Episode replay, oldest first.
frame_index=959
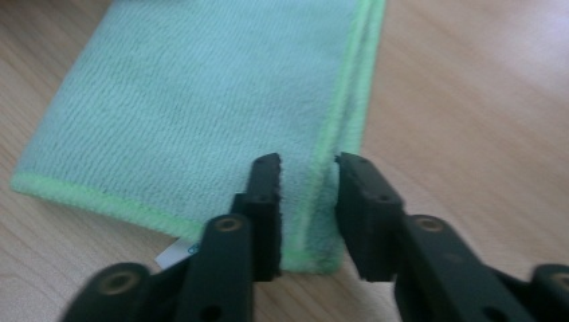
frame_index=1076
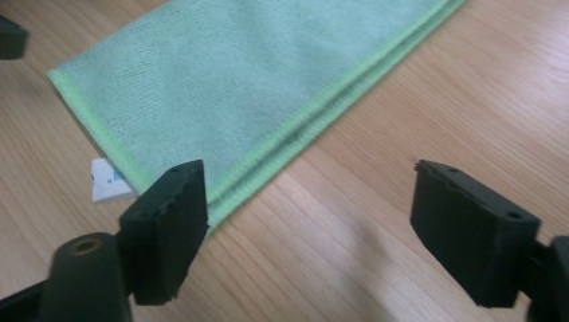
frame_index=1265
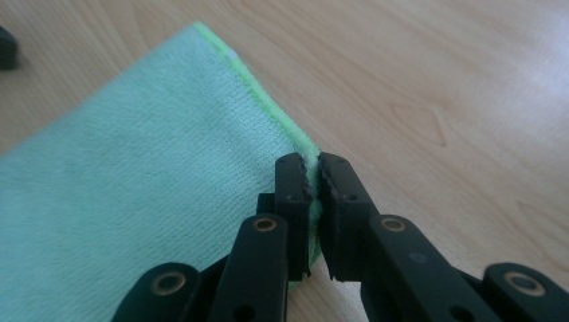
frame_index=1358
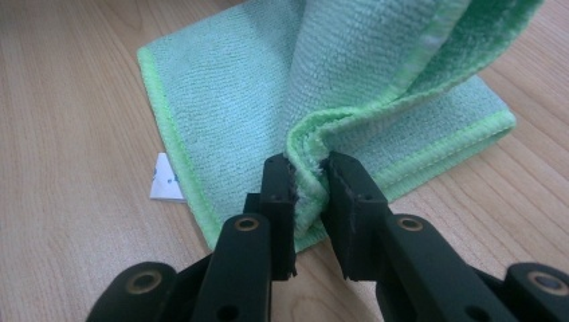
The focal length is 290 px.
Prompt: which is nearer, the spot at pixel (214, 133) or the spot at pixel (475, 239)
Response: the spot at pixel (475, 239)

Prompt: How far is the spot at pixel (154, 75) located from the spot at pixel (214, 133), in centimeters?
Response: ~5.4 centimetres

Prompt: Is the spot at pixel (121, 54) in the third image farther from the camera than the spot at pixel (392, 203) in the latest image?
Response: yes

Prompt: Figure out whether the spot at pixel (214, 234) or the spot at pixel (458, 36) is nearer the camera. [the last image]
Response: the spot at pixel (458, 36)

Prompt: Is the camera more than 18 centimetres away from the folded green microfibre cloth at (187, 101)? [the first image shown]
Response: no

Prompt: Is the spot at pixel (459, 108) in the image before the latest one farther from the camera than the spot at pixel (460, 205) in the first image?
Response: yes

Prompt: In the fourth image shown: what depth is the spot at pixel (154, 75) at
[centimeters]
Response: ~15.4 centimetres

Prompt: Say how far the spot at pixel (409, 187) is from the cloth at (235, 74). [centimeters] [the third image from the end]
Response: ~11.1 centimetres

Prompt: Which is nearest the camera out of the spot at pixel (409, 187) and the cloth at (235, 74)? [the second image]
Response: the spot at pixel (409, 187)

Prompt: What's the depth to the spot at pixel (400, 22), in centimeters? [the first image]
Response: ~14.9 centimetres

